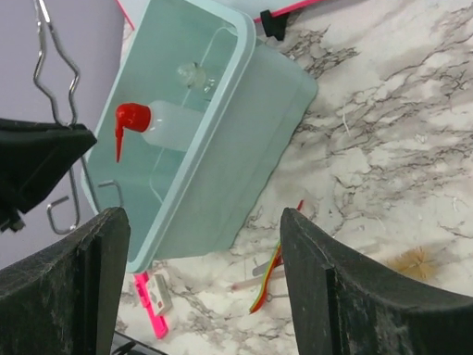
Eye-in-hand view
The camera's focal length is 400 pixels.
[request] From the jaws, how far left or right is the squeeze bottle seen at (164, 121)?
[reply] 6.0 cm left, roughly.
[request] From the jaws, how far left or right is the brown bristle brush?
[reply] 17.6 cm right, roughly.
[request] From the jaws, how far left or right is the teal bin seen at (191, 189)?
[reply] 2.0 cm left, roughly.
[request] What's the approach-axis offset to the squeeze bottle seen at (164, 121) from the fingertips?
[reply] 28.5 cm or so.
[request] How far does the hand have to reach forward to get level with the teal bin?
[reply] 15.6 cm or so.
